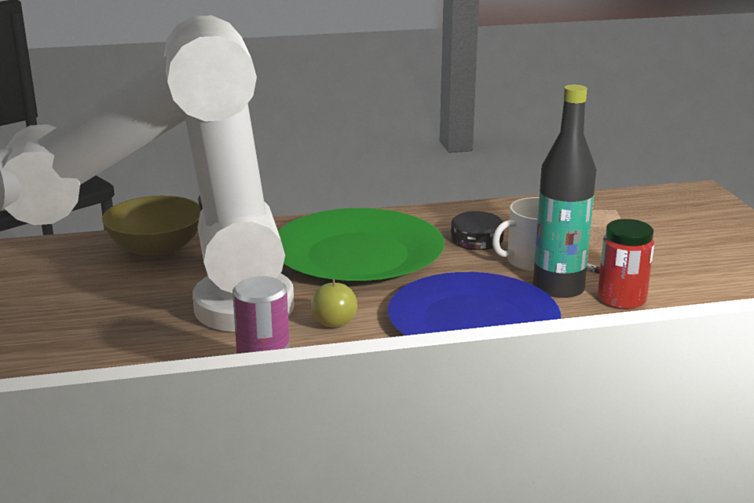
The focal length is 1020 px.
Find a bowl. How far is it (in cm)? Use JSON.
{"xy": [152, 222], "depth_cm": 167.2}
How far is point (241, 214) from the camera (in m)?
1.337
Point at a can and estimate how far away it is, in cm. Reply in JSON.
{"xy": [261, 314], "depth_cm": 121.8}
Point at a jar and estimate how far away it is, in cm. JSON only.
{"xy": [626, 263], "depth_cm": 140.5}
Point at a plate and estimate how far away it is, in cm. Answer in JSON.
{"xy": [360, 244], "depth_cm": 163.0}
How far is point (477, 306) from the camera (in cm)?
144.2
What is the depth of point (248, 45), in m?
5.612
